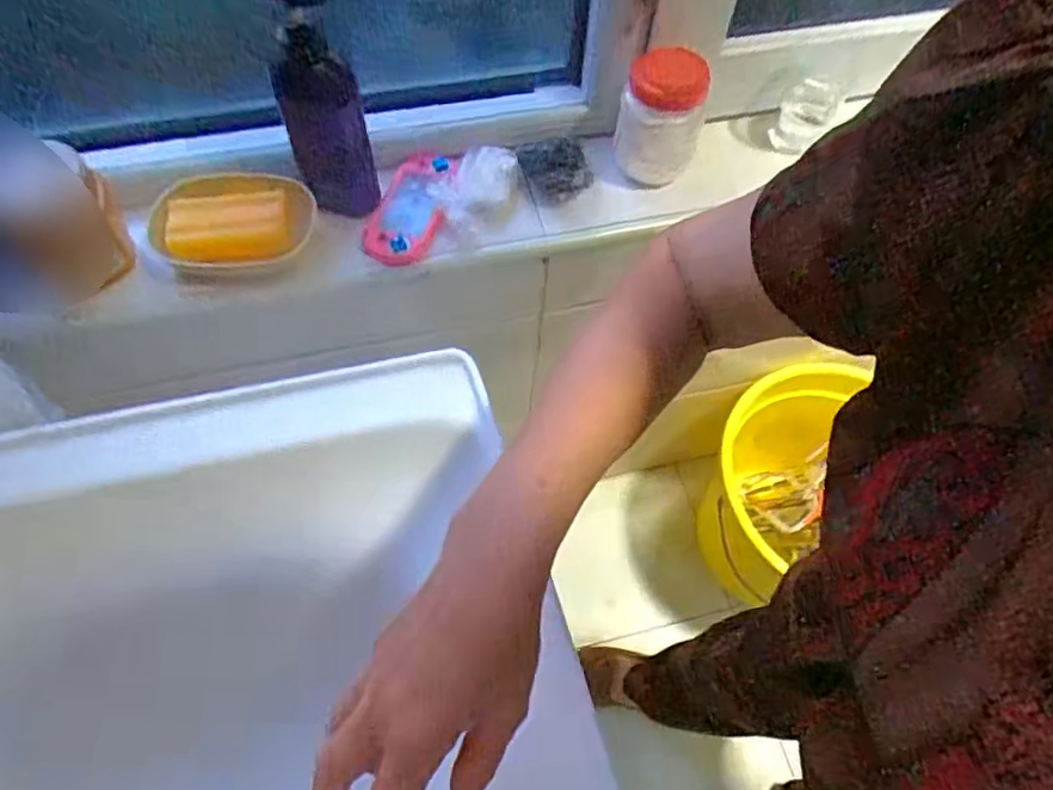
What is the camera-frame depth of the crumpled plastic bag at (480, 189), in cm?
71.0
